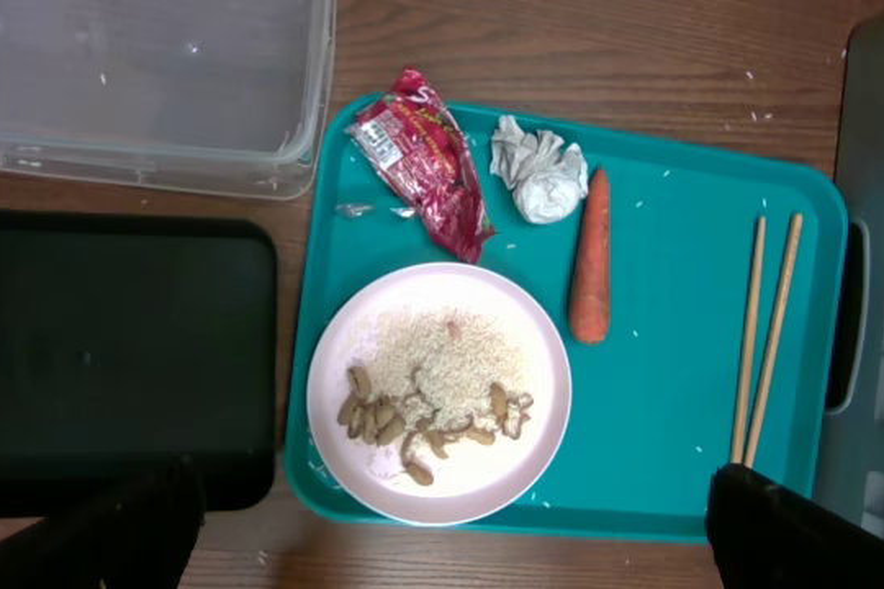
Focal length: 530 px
<question>do i go right to grab the teal tray at (x=624, y=483)?</question>
<answer>Yes.</answer>
<question>Exercise: find the lateral displacement from the fingertips to the carrot at (x=591, y=280). A rough figure will do.</question>
<answer>Right by 4 in.</answer>
<question>Sighting down the gripper, is the red wrapper at (x=406, y=131) within 0.7 in of that line?</question>
<answer>No.</answer>
<question>How far does the hand need to go straight ahead to be even with the red wrapper at (x=406, y=131)? A rough figure will do.</question>
<answer>12 in.</answer>
